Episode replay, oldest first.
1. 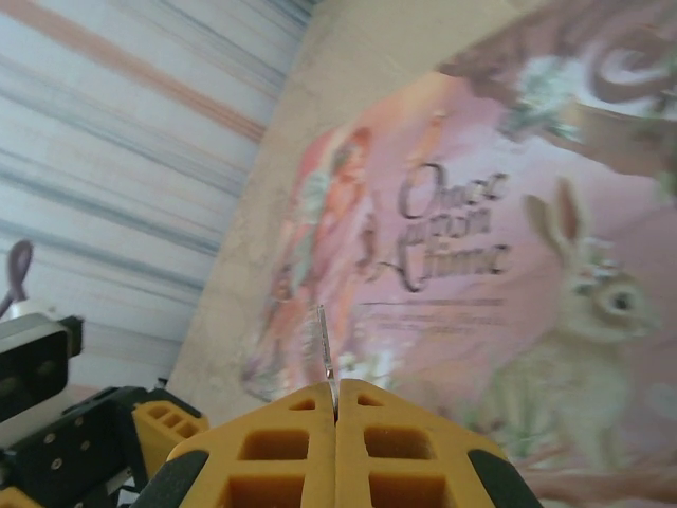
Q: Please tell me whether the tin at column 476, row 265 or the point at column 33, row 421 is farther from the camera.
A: the point at column 33, row 421
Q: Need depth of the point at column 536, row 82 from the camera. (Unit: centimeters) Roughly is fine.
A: 15 cm
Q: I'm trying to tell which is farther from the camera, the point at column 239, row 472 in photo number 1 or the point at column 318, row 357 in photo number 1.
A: the point at column 318, row 357 in photo number 1
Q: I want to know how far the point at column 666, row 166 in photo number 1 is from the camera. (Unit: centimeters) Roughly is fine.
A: 11 cm
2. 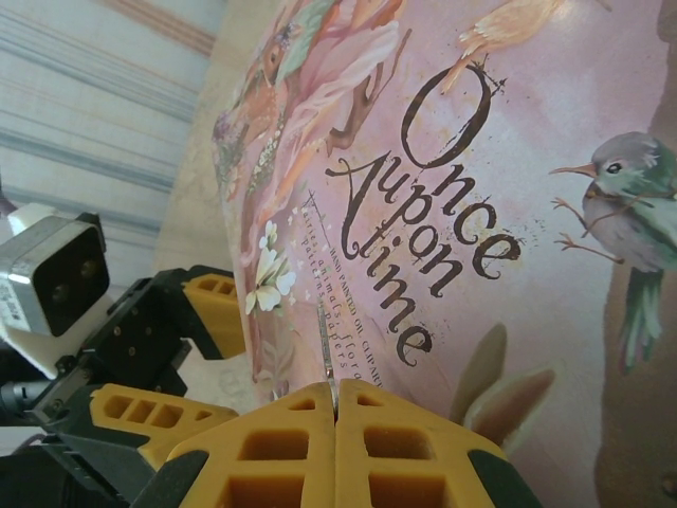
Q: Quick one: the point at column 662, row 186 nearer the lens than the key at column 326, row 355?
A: yes
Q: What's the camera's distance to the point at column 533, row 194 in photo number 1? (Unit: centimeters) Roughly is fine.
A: 14 cm
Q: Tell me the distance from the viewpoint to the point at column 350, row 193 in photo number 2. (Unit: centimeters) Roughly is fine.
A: 13 cm
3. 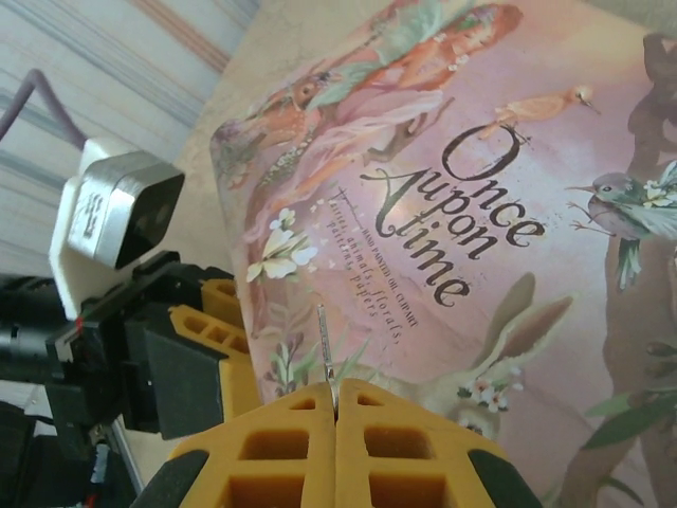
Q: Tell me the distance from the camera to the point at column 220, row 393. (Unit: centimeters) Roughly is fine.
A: 18 cm
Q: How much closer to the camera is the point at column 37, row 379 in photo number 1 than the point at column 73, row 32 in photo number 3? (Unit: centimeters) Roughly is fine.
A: 36 cm
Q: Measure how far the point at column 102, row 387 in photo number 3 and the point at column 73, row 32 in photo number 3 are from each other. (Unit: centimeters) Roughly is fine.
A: 60 cm
